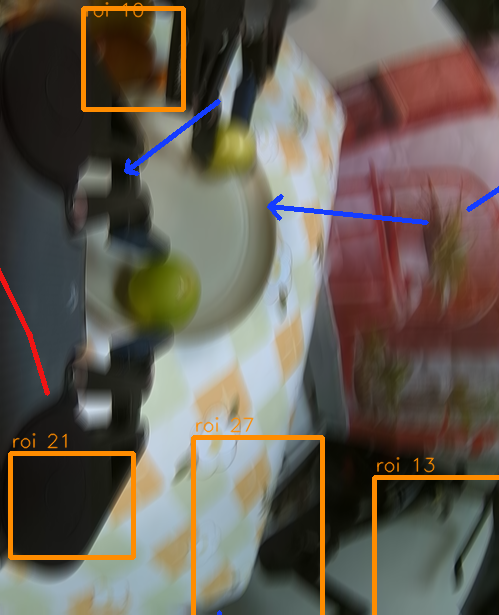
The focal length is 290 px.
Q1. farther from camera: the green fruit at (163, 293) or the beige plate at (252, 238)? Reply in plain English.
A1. The more distant is the beige plate.

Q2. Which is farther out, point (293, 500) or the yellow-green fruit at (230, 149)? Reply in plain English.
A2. Point (293, 500) sits farther back.

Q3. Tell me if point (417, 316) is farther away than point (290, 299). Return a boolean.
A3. true

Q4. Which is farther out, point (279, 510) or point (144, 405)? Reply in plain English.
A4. Farther: point (279, 510)

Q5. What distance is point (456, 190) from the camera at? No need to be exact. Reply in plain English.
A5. It's 0.52 m away.

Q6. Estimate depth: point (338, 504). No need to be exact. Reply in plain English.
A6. Somewhere near 0.80 m.

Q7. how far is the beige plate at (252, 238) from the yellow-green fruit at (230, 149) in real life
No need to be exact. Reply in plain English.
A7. Close to 0.08 m.

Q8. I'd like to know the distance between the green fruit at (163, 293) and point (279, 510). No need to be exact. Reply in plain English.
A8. The distance is about 1.25 m.

